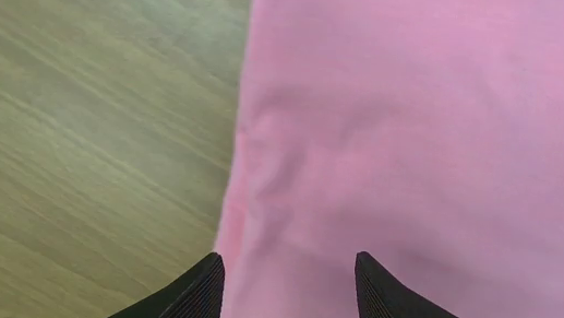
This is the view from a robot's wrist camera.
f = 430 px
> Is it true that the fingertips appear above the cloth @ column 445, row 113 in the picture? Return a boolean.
False
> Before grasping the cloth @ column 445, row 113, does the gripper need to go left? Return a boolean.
False
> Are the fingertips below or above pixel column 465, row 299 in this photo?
Above
